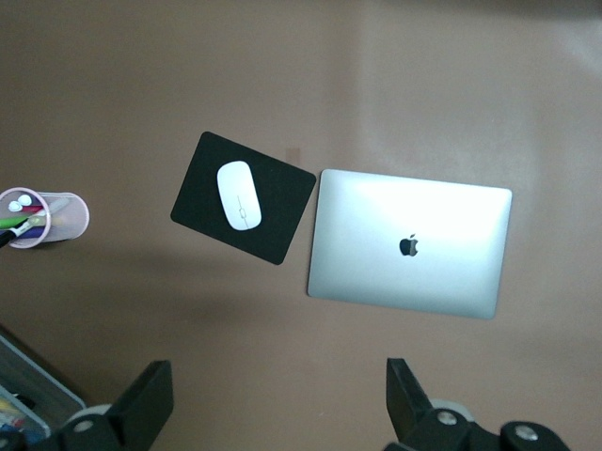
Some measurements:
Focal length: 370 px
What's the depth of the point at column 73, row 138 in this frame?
619 mm
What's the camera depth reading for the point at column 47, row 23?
612 mm
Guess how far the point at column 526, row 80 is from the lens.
564 mm
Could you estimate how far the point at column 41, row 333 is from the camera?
640 mm
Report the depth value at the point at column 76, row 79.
613 mm
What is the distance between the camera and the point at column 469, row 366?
592 mm
